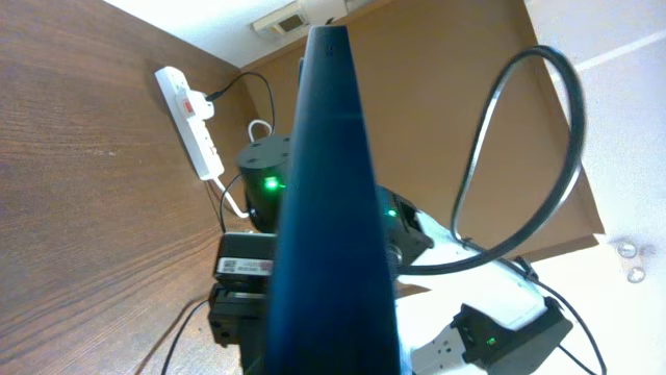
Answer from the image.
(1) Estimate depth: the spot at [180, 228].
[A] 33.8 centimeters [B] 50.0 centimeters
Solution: [B] 50.0 centimeters
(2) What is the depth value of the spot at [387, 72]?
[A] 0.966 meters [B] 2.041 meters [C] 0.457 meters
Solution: [A] 0.966 meters
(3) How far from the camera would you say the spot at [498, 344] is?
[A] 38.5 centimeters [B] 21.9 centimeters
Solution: [A] 38.5 centimeters
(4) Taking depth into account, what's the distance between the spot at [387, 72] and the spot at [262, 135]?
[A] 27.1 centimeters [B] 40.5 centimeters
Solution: [B] 40.5 centimeters
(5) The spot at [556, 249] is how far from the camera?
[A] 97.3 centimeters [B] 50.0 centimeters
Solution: [A] 97.3 centimeters
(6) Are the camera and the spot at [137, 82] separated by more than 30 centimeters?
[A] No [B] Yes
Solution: [B] Yes
